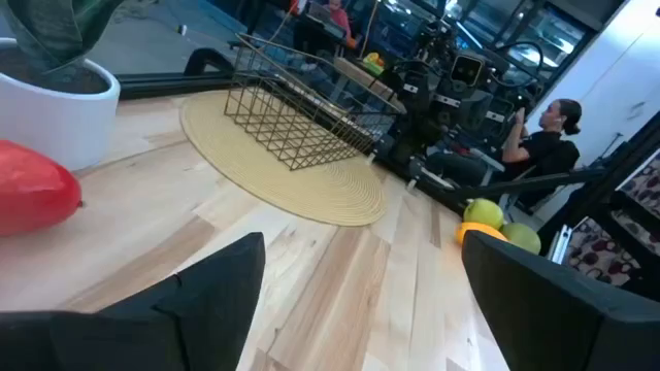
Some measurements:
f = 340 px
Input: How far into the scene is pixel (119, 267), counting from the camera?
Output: approximately 24.6 centimeters
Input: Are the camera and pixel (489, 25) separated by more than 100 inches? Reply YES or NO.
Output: YES
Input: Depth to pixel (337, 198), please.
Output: approximately 51.4 centimeters
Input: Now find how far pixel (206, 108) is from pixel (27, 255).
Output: approximately 35.9 centimeters
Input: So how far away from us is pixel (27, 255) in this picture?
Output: approximately 22.1 centimeters
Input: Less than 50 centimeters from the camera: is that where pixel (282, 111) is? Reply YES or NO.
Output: NO
